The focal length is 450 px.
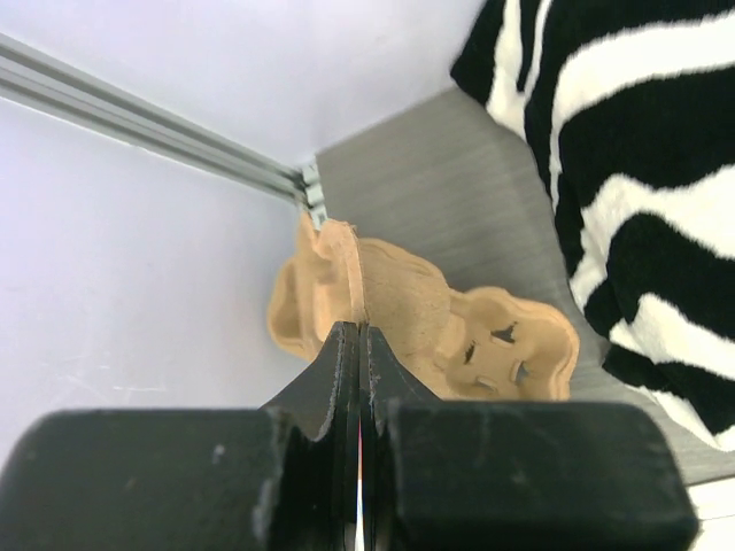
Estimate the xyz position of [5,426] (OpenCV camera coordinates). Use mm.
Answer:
(-221, 90, 271)

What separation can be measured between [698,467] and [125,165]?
0.531m

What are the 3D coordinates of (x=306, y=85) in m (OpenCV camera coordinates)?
(-0.060, -0.186, 0.434)

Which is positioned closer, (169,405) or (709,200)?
(709,200)

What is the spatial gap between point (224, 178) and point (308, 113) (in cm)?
11.9

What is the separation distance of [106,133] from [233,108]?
0.388 ft

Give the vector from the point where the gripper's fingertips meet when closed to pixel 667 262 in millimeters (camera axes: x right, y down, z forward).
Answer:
(183, -28, 118)

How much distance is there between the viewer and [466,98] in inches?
18.29

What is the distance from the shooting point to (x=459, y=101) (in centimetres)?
46.8

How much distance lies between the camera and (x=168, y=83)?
1.284 feet

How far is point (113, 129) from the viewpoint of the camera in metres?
0.385

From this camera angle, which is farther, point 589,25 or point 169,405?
point 169,405

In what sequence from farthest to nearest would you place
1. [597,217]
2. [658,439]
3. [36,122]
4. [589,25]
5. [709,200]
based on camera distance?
[36,122], [597,217], [589,25], [709,200], [658,439]

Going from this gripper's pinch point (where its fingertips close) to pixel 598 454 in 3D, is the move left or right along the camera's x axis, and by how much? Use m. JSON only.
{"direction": "right", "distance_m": 0.020}

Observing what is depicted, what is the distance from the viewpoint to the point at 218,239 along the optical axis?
1.539 feet

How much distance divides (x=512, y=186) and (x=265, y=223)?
285 millimetres

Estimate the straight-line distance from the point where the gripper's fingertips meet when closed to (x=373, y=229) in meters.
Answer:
0.363

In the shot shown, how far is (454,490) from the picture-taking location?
31 mm

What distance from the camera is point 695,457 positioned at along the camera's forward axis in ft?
1.136

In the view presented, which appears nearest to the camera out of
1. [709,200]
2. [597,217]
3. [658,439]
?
[658,439]

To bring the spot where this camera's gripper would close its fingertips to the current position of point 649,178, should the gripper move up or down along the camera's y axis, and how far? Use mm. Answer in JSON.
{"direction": "up", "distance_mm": 77}

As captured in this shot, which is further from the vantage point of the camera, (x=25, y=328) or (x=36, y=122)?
(x=36, y=122)

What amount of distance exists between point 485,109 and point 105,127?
33.6cm

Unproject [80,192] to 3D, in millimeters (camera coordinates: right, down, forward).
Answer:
(-226, -67, 351)

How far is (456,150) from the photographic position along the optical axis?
0.464 m

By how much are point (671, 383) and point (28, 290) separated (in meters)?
0.457

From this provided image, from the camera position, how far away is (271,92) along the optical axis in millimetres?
433
